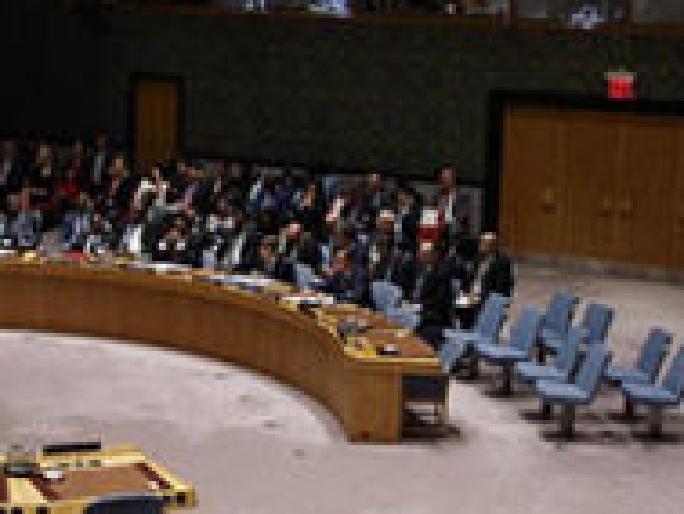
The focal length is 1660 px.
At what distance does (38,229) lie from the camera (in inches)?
733

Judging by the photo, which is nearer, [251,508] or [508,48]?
[251,508]

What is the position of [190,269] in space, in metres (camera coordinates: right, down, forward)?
(-1.46, 0.12, 15.94)

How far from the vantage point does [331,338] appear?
13.6 meters

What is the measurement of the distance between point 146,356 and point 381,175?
6.79m

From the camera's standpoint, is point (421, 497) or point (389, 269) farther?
point (389, 269)

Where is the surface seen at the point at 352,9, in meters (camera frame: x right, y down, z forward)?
(0.14, -3.21, 21.52)

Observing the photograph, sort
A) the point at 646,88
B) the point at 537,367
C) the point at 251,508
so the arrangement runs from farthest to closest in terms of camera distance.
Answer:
the point at 646,88 > the point at 537,367 > the point at 251,508

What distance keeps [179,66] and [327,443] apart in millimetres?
10832

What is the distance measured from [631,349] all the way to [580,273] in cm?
382

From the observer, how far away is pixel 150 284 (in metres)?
15.7

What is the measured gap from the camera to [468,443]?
1310cm

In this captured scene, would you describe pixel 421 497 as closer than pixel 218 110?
Yes

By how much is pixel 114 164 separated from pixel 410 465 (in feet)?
31.1

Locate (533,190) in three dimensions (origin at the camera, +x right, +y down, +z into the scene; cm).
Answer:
(233, -84, 2092)

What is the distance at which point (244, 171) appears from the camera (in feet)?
69.7

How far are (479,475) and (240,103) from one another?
10.9 m

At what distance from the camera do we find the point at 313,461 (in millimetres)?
12391

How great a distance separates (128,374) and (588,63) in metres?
8.10

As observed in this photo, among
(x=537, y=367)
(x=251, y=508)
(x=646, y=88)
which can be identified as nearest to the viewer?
(x=251, y=508)

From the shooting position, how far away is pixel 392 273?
1629 cm

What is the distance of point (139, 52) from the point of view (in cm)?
2296

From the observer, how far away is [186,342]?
51.2ft
